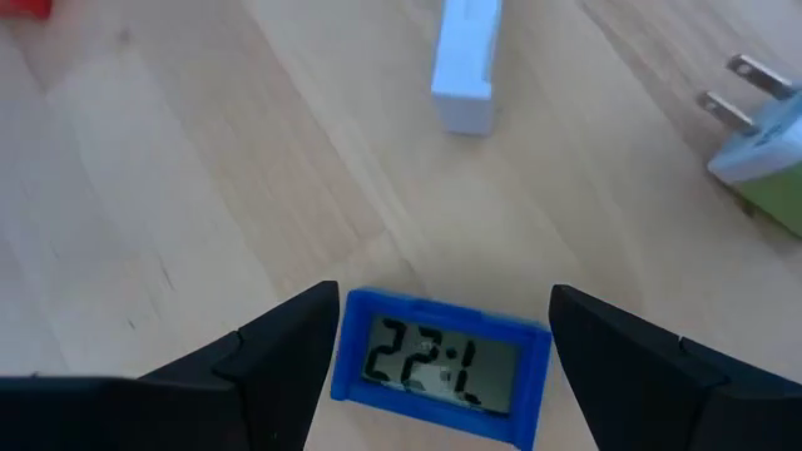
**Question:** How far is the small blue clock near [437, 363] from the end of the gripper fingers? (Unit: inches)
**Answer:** 1.1

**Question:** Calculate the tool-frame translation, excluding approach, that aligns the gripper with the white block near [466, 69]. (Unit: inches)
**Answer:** right by 0.2, then up by 2.3

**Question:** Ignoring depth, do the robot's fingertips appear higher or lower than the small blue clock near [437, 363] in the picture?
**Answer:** higher

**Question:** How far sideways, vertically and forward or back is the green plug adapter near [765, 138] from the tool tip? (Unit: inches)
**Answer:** right by 3.2, then up by 1.7, then forward by 0.3

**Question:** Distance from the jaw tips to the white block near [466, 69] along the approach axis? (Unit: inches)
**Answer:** 0.8

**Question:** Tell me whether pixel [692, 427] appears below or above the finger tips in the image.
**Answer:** below

